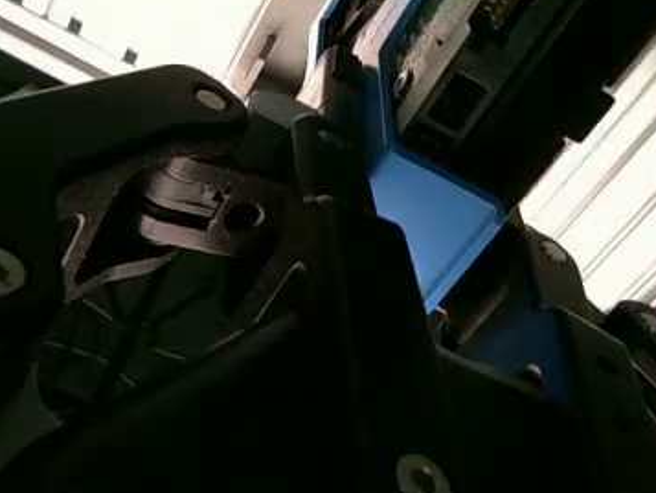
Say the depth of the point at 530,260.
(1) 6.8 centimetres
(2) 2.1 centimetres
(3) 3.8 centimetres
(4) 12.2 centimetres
(4)

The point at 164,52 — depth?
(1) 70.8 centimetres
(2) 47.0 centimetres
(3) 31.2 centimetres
(2)

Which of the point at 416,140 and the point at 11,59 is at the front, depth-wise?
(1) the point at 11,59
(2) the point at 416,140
(2)

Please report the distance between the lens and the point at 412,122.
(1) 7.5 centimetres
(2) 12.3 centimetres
(2)

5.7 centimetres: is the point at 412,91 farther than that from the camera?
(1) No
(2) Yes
(2)

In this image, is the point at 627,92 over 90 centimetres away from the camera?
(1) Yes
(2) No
(2)

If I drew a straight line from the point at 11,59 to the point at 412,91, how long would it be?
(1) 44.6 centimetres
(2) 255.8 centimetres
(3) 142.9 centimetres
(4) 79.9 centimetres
(3)

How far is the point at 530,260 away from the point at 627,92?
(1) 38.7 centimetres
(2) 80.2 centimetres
(1)

